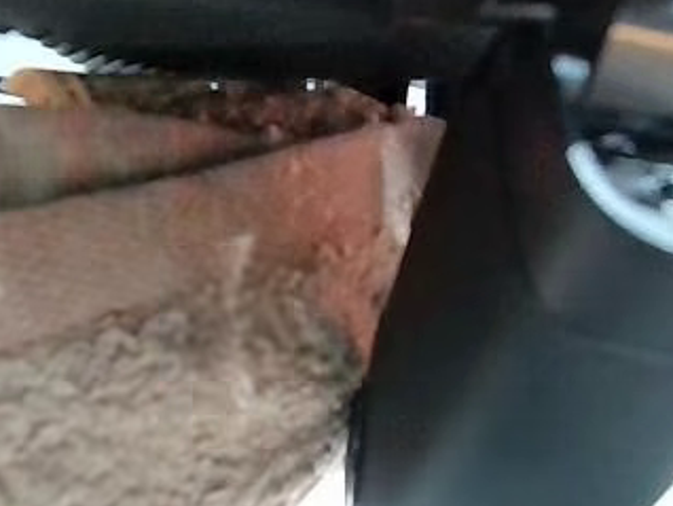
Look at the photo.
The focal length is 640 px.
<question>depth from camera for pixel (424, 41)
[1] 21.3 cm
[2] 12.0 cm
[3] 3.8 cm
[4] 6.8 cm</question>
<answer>[4] 6.8 cm</answer>
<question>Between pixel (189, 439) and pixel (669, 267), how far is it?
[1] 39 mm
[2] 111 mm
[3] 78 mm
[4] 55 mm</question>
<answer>[4] 55 mm</answer>
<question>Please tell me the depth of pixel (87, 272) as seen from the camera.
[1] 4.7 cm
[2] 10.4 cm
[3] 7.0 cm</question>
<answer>[3] 7.0 cm</answer>
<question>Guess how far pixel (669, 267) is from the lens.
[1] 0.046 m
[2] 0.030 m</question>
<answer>[1] 0.046 m</answer>
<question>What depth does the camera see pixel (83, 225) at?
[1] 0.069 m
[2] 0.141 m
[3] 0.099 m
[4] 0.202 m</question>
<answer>[1] 0.069 m</answer>
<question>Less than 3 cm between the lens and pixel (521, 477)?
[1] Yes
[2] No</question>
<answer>[2] No</answer>
